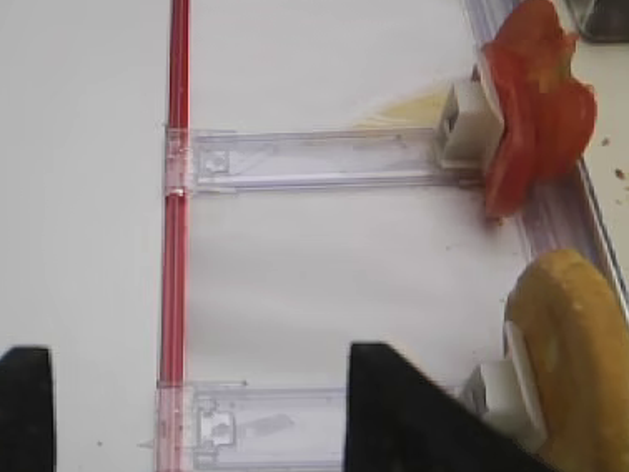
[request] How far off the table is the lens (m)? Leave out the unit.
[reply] 0.327
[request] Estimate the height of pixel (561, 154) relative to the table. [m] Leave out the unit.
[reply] 0.042
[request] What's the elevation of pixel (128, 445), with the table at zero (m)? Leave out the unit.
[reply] 0.000
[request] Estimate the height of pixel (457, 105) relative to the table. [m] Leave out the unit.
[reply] 0.043
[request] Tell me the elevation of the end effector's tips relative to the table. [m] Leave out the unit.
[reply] 0.211
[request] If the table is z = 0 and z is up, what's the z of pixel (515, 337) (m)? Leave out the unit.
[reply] 0.054
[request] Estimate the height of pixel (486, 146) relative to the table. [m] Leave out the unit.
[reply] 0.025
